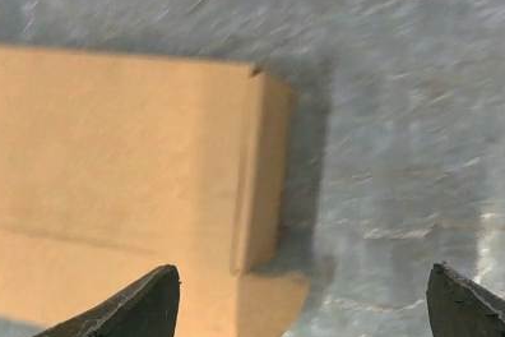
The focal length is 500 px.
> Which way is the plain brown cardboard paper box at (86, 170) from the fingertips, left or right, and how far in mm? Count right as positive.
-104
> would 52 millimeters of forward travel leave the gripper short of the plain brown cardboard paper box at (86, 170)
yes
